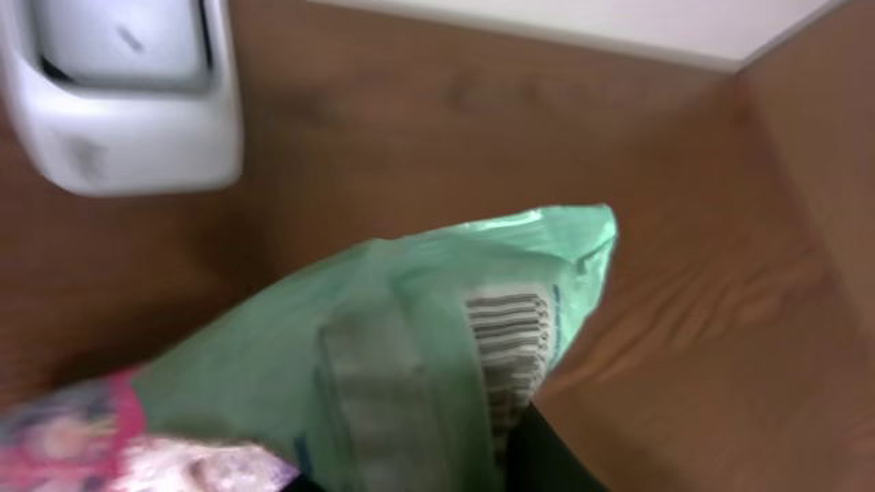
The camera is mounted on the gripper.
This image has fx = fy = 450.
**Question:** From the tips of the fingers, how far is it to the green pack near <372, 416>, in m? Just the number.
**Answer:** 0.029

